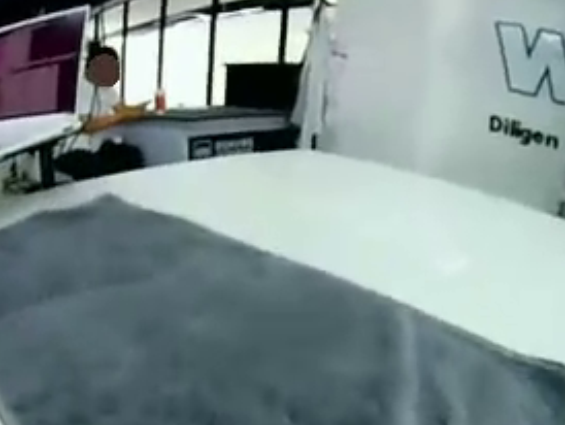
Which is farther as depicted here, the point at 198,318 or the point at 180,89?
the point at 180,89

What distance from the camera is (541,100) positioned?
90.09 inches

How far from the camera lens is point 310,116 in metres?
2.843

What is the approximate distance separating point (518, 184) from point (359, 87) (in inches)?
47.40

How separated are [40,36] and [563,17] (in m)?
2.699

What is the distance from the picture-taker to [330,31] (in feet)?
9.431

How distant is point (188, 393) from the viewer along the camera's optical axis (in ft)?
0.844

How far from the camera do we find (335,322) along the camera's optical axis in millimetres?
353

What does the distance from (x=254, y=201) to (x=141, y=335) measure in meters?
0.449

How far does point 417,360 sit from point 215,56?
4867 mm

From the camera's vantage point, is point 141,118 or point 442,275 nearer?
point 442,275

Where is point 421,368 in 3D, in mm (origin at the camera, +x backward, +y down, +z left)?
(-296, 112, -104)

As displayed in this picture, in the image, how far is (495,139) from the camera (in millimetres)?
2517

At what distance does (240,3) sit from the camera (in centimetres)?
436.7

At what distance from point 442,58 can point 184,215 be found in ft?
8.110

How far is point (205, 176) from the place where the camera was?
0.927m

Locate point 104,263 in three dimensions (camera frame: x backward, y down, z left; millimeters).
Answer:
(-449, 48, 195)

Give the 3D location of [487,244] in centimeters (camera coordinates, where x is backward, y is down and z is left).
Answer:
(-62.8, 3.7, -31.8)

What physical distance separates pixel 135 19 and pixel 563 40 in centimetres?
529.8

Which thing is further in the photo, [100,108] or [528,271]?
[100,108]

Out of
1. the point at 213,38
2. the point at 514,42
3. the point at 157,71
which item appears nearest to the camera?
the point at 514,42

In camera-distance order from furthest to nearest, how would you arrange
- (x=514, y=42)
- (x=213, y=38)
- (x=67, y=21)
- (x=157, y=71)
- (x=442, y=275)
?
(x=157, y=71) → (x=213, y=38) → (x=514, y=42) → (x=67, y=21) → (x=442, y=275)

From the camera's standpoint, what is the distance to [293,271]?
44.9cm
